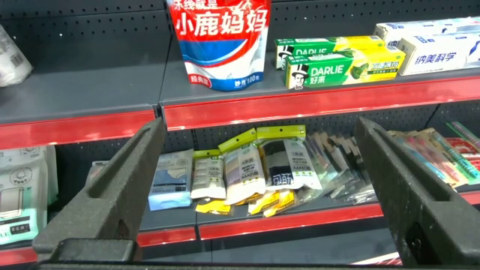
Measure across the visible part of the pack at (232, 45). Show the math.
Actual size ≈ 13.0 cm
Opposite edges: (179, 45), (265, 45)
Apparent size = 265 - 179 = 86 px
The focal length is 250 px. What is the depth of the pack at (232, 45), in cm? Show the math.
Distance = focal length · actual size / apparent size = 250 · 13.0 / 86 = 37.8 cm
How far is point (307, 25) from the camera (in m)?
0.620
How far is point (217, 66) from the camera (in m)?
0.376
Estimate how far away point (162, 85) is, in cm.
43.0
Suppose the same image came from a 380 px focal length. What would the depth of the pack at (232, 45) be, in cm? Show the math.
Distance = focal length · actual size / apparent size = 380 · 13.0 / 86 = 57.4 cm
